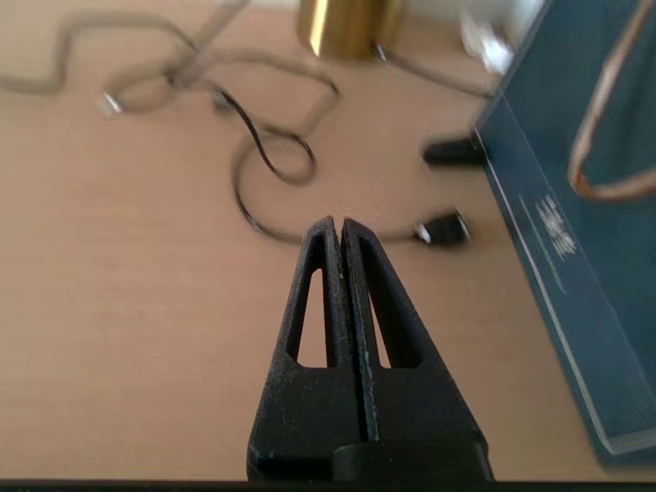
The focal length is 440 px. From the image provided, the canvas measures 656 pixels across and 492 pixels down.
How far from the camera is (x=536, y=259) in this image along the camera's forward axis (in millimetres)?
364

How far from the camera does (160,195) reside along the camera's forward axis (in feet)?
1.149

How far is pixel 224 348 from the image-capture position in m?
0.289

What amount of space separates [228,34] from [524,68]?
1.034 ft

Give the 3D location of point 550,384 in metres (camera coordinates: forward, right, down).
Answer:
(0.323, 0.159, 0.099)

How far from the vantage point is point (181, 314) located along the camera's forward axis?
0.297 meters

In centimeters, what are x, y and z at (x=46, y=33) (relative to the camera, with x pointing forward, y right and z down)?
(44.3, -29.6, -22.4)

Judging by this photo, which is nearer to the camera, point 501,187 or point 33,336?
point 33,336

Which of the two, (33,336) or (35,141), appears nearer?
(33,336)

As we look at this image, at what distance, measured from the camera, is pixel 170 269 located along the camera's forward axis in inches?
12.36

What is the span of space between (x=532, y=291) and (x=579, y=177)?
126 mm

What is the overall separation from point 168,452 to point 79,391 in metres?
0.067

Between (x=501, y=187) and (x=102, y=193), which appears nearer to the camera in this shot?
(x=102, y=193)

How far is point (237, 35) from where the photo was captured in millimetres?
496

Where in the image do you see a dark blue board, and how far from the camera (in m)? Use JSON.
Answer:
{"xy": [613, 238], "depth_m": 0.290}

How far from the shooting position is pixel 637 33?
0.875ft

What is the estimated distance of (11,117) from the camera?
368mm

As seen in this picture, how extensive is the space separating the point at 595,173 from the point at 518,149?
10.1 centimetres
